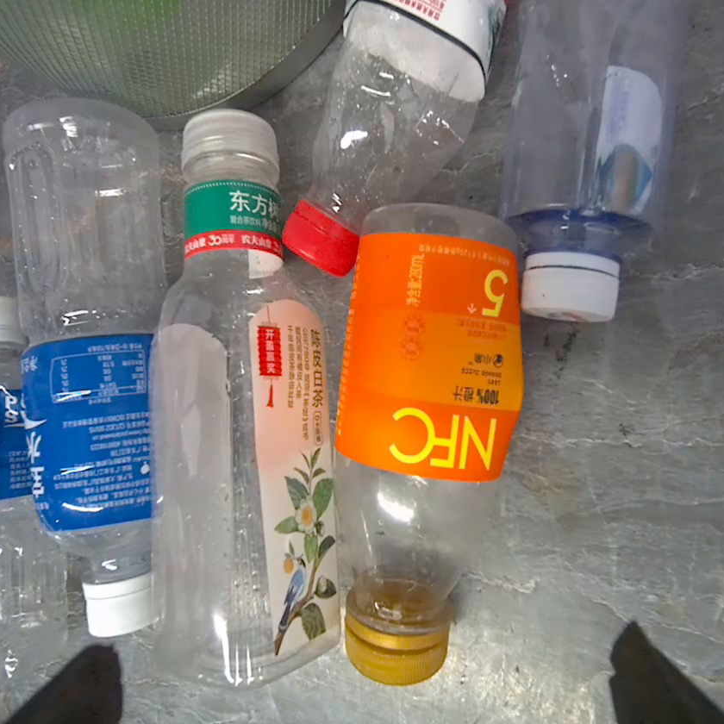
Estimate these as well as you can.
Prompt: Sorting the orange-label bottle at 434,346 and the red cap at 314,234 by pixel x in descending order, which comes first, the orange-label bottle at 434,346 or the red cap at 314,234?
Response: the orange-label bottle

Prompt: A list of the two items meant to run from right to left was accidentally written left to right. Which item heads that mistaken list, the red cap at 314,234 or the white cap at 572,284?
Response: the red cap

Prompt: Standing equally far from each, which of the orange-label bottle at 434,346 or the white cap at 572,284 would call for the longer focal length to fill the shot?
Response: the white cap

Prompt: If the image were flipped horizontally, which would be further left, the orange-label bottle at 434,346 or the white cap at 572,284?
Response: the white cap

